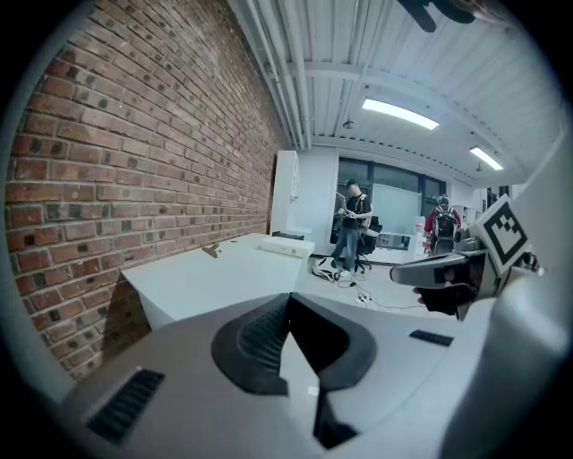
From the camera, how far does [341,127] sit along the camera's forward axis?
2315mm

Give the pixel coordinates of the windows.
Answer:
[396, 199]

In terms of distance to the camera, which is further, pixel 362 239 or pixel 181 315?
pixel 362 239

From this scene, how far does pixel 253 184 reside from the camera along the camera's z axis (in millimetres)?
1387

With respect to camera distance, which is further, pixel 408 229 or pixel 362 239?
pixel 408 229

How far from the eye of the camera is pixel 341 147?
9.040ft

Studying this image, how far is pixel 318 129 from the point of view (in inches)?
99.21

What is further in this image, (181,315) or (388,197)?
(388,197)

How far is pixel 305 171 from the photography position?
2.965 meters

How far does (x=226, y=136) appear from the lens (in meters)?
0.812

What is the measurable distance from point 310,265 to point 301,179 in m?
1.902

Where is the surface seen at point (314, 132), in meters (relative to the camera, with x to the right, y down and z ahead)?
(0.613, -2.213, 2.645)

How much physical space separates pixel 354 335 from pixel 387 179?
4184 millimetres

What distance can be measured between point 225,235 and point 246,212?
38.7cm

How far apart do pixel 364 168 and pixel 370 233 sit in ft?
6.003

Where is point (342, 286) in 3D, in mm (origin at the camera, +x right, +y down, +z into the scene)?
(848, 865, 1928)

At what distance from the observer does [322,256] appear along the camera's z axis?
3.124 metres

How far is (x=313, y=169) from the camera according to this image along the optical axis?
294.5cm
